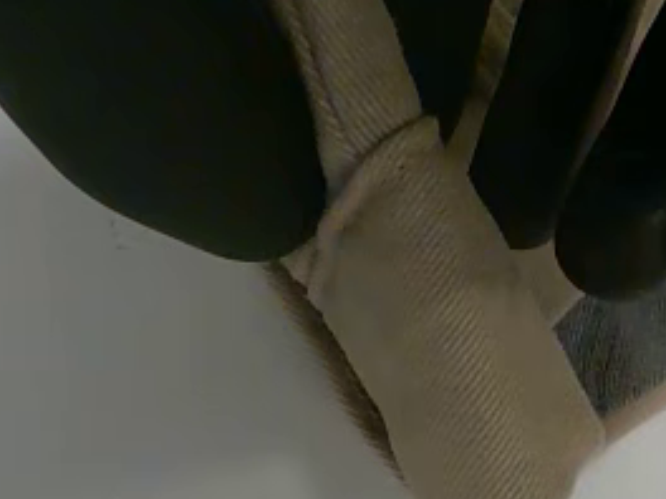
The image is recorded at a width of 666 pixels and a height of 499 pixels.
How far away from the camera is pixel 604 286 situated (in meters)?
0.119

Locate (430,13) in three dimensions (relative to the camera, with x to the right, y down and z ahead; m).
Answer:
(0.014, -0.034, 0.148)

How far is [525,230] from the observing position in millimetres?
137

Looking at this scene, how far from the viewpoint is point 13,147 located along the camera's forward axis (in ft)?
0.431

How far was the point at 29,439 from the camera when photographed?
0.118m

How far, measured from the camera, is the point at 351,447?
0.131 m

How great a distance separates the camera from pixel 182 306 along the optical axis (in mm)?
131

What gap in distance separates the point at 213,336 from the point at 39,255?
0.023 meters

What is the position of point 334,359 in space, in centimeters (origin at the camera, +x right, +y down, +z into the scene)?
(0.0, 1.5, 13.4)

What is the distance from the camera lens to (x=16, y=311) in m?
0.123

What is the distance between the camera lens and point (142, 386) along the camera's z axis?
0.411ft

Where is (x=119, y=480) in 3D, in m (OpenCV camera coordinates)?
(-0.025, 0.027, 0.120)

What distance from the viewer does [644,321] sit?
6.25 inches
